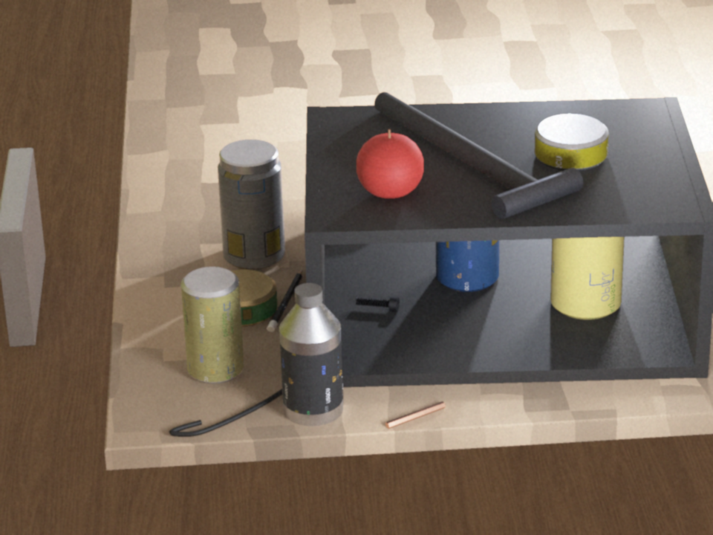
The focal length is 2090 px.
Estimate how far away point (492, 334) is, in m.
2.458
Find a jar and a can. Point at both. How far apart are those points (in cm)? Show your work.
Jar: pixel (251, 204), depth ≈ 258.0 cm
Can: pixel (212, 325), depth ≈ 236.6 cm
Difference in the image plane ≈ 14.6 cm
Depth difference = 258.0 - 236.6 = 21.4 cm
Distance = √(difference in the image plane² + depth difference²) = √(14.6² + 21.4²) = 25.9 cm
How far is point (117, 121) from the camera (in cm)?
509.1
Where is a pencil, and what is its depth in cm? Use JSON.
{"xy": [284, 302], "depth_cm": 254.6}
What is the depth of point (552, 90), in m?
3.067
